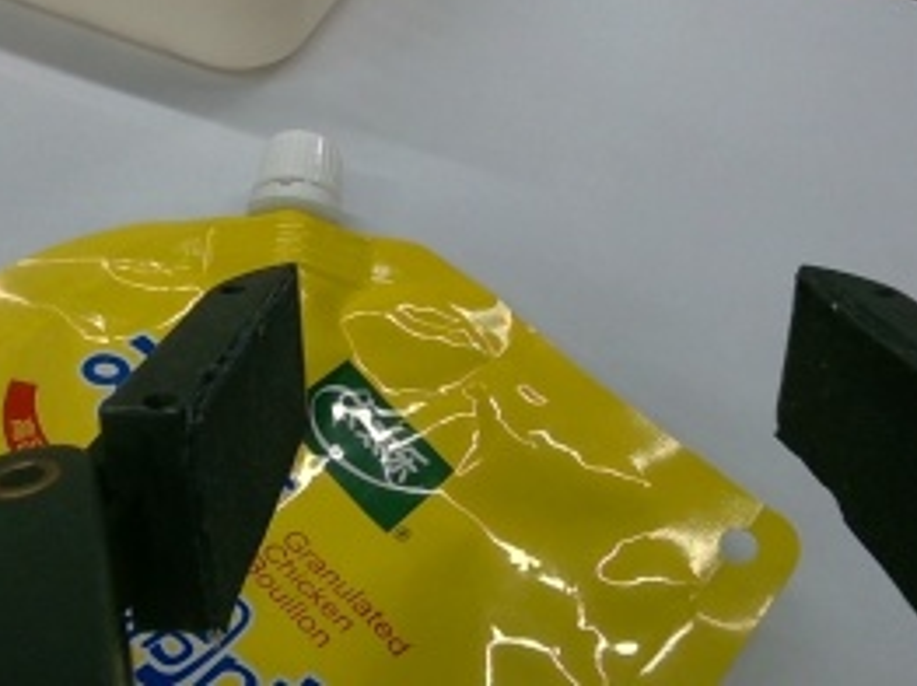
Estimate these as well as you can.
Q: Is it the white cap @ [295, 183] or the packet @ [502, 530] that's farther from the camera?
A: The white cap, I'd say.
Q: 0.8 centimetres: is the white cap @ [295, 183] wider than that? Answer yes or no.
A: yes
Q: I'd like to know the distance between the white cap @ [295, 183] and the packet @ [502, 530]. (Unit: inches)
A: They're about 3.4 inches apart.
